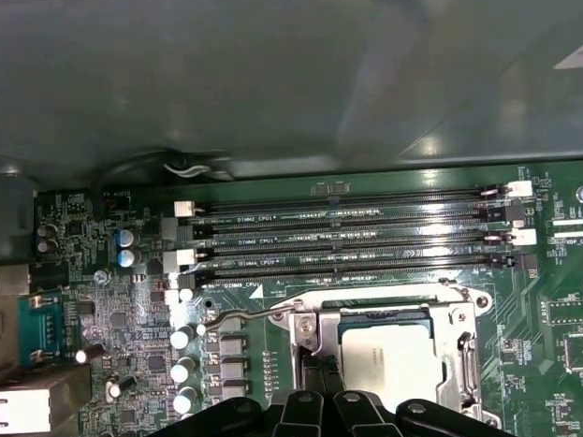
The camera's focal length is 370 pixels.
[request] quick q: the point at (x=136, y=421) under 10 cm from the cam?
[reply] No.
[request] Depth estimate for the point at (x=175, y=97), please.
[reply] 9.0 cm.
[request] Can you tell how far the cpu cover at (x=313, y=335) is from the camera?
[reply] 16.6 cm.
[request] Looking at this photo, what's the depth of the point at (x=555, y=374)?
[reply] 16.7 cm.
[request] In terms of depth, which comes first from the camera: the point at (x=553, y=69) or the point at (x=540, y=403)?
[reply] The point at (x=553, y=69).
